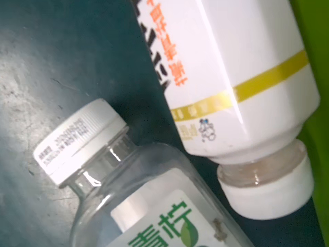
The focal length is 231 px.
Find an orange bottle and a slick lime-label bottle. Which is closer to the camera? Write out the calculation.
Orange bottle: pixel (228, 59), depth: about 7.3 cm
Slick lime-label bottle: pixel (165, 237), depth: about 10.6 cm
Depths: 7.3 < 10.6
Answer: orange bottle
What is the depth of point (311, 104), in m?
0.079
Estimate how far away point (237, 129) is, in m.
0.078
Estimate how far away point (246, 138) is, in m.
0.079
